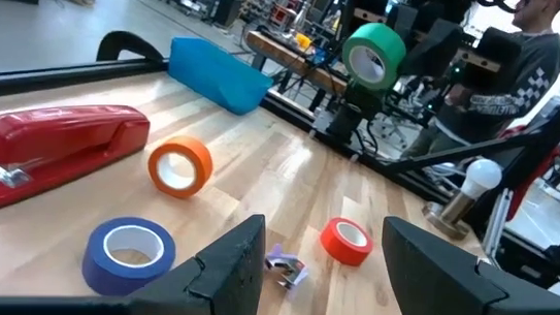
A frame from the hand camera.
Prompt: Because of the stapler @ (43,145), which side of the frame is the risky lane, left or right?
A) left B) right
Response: A

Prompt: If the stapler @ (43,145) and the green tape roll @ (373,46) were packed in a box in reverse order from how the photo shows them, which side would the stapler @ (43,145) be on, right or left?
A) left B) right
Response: B

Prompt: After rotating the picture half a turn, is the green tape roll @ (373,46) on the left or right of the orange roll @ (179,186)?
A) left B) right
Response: A

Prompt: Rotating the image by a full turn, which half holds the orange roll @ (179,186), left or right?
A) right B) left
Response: B

